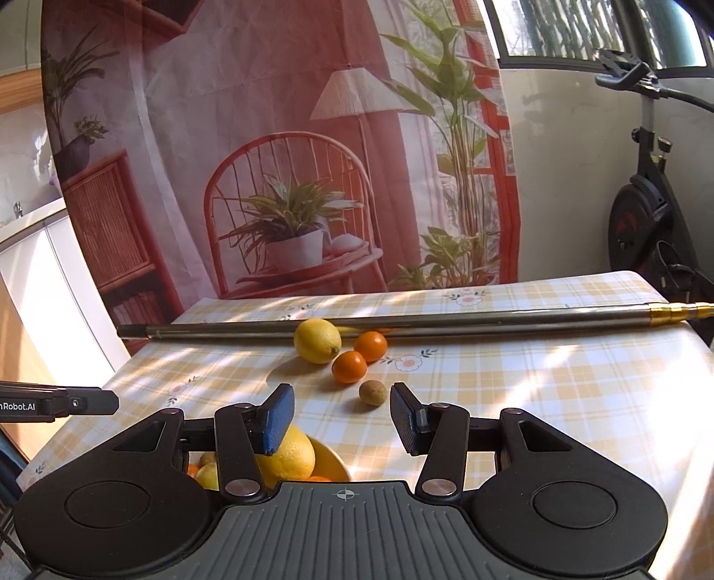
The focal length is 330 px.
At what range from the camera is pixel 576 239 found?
1175 mm

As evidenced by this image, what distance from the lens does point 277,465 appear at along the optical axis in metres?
0.23

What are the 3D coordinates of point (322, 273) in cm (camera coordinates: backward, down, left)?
(-83.7, -9.7, 4.8)

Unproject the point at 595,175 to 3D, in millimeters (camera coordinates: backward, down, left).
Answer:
(-1018, -579, -1076)

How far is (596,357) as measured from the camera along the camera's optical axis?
294 mm

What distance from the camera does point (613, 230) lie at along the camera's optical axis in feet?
3.22

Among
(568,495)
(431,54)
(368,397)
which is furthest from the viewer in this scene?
(431,54)

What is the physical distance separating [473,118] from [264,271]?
0.72m

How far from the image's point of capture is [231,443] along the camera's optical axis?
0.07 metres

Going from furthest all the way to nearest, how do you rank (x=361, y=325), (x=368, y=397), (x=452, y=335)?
1. (x=361, y=325)
2. (x=452, y=335)
3. (x=368, y=397)

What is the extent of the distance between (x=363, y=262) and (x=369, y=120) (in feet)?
1.21

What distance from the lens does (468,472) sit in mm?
237

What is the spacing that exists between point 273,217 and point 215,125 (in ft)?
0.87

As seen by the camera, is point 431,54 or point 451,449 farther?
point 431,54

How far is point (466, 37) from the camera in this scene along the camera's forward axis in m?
0.66

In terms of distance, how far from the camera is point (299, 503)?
0.173ft

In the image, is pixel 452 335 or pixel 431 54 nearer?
pixel 452 335

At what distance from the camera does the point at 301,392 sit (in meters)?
0.38

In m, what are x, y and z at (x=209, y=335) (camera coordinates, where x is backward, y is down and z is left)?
(-0.535, 0.040, 0.224)

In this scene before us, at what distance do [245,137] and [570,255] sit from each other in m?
1.37

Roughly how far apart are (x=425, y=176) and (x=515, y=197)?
1.098 ft

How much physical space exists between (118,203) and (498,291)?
2.645 feet

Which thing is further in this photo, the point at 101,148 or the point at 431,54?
the point at 431,54
